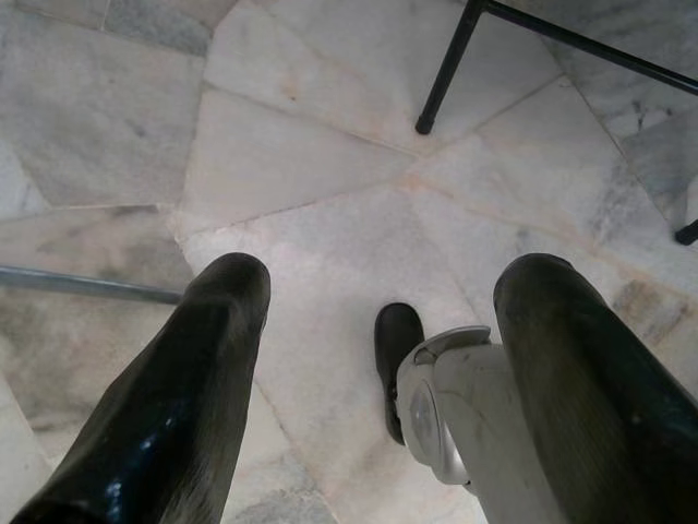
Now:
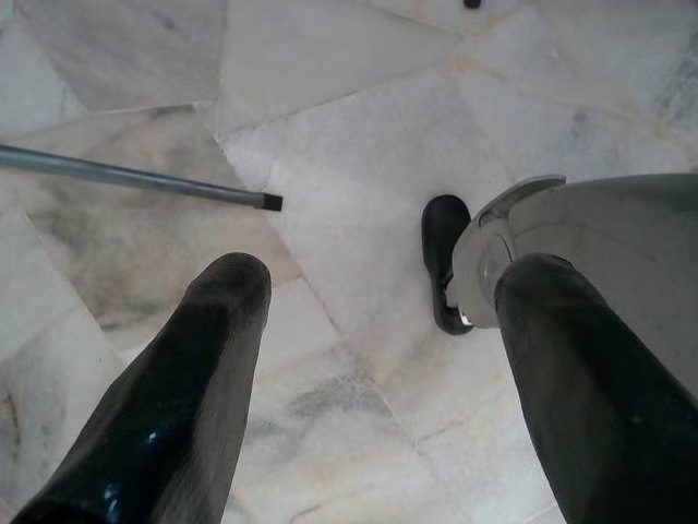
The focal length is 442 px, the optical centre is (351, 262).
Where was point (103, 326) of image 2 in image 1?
[34, 428]
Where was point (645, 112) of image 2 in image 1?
[579, 233]
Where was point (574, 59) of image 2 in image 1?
[515, 182]
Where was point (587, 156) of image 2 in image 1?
hidden
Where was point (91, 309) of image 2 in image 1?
[23, 409]
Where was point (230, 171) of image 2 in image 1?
[188, 271]
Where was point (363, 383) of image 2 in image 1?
[312, 495]
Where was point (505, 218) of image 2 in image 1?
[432, 367]
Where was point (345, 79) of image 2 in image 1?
[305, 189]
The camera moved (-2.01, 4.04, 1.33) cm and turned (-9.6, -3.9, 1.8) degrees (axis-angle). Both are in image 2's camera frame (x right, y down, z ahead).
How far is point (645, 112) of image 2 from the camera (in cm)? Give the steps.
In image 1: (579, 233)
Lens distortion: small
Corrected for the turn = (579, 233) rotated by (9.6, 3.9, -1.8) degrees = (623, 146)
Disparity in y = 146 − 112 = 34 px
Pixels from centre = 146 − 262 = -116 px
Depth = (focal length × move down − pixels from centre × move ahead) ÷ disparity = (442 × 4.04 − (-116) × 1.33) ÷ 34 = (1785.68 − (-154.28)) ÷ 34 = 1939.96 ÷ 34 = 57.1 cm
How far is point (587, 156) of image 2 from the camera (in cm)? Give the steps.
In image 1: hidden, so can't triangulate
Depth by eye ≈ 57.6 cm
